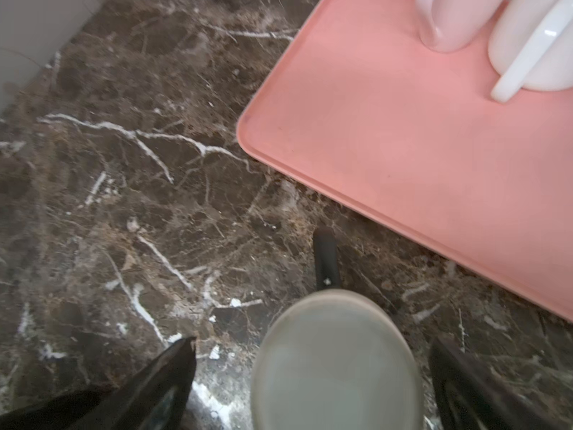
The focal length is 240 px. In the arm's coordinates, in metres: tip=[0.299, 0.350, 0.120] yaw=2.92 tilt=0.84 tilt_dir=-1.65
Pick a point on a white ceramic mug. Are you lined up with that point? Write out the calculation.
White ceramic mug: at (553, 41)
Going straight down, the gripper lands at: (309, 348)
Error right in the picture ~ 0.167 m
Error up in the picture ~ 0.175 m
Picture right, in the arm's axes = (cos(yaw), sin(yaw)) = (cos(2.92), sin(2.92)) = (-0.976, 0.220)
Picture up, in the arm's axes = (-sin(yaw), cos(yaw)) = (-0.220, -0.976)
Move = error right * picture right + error up * picture up = 0.167 * (-0.976, 0.220) + 0.175 * (-0.220, -0.976) = (-0.201, -0.134) m
Goal = tip + move = (0.299, 0.350) + (-0.201, -0.134) = (0.098, 0.216) m
Distance to move = sqrt((-0.201)**2 + (-0.134)**2) = 0.242 m
Lined up (within 0.02 m)? 0.242 >= 0.02, so no
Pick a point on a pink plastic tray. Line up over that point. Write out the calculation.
Pink plastic tray: at (518, 187)
Going straight down, the gripper lands at: (309, 348)
Error right in the picture ~ 0.163 m
Error up in the picture ~ 0.103 m
Picture right, in the arm's axes = (cos(yaw), sin(yaw)) = (cos(2.92), sin(2.92)) = (-0.976, 0.220)
Picture up, in the arm's axes = (-sin(yaw), cos(yaw)) = (-0.220, -0.976)
Move = error right * picture right + error up * picture up = 0.163 * (-0.976, 0.220) + 0.103 * (-0.220, -0.976) = (-0.182, -0.065) m
Goal = tip + move = (0.299, 0.350) + (-0.182, -0.065) = (0.117, 0.285) m
Distance to move = sqrt((-0.182)**2 + (-0.065)**2) = 0.193 m
Lined up to begin with (within 0.02 m)? 0.193 >= 0.02, so no
